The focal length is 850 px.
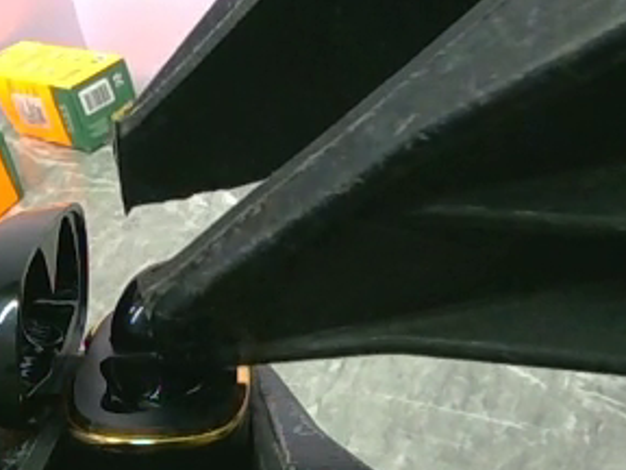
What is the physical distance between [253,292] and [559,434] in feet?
1.290

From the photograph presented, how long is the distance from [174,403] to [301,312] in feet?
0.065

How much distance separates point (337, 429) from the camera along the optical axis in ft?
1.539

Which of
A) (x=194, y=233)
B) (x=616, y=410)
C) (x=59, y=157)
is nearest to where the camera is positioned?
(x=616, y=410)

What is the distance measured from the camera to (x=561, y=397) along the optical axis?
474 millimetres

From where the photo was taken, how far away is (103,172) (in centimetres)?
75.9

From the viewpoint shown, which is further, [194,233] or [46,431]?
[194,233]

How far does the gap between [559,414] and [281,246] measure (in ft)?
1.333

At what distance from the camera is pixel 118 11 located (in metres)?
0.908

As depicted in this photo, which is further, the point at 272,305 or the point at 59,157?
the point at 59,157

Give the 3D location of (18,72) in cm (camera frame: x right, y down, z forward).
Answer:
(-28.7, -15.8, 80.8)

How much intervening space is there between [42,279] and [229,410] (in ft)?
0.097

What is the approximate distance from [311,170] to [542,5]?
27 mm

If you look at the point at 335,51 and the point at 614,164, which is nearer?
the point at 614,164

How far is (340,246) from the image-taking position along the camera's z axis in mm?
92

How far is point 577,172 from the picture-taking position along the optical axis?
9.2cm

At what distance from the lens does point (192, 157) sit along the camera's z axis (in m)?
0.128

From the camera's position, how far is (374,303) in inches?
3.99

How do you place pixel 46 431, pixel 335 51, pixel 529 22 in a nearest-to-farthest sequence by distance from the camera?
pixel 529 22
pixel 46 431
pixel 335 51

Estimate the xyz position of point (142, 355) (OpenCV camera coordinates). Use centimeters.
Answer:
(-2.3, 1.6, 11.1)

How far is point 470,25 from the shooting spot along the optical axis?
86mm

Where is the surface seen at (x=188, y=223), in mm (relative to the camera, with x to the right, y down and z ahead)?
(-99, -9, 668)
